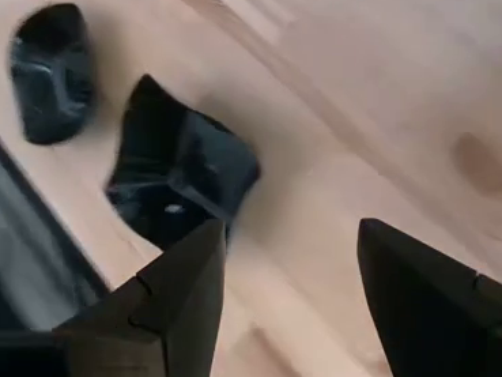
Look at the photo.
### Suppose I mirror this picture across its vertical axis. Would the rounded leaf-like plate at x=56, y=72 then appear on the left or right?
Right

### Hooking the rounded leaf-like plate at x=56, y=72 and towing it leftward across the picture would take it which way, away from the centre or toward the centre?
Away from the centre

